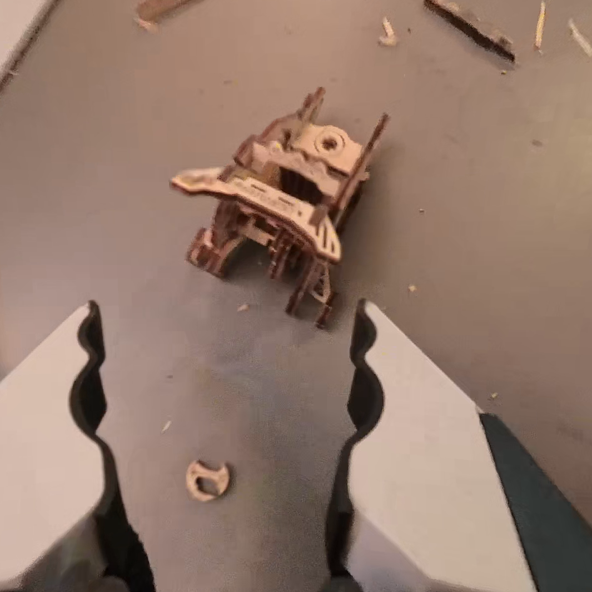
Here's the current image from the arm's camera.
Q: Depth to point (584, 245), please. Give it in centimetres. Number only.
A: 22.8
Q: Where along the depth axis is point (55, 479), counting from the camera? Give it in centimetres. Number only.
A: 6.6
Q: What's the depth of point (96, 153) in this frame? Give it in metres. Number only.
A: 0.226
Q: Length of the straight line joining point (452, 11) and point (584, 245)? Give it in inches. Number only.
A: 5.2
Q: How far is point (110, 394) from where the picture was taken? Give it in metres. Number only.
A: 0.190
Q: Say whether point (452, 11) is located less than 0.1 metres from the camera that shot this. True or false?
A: False
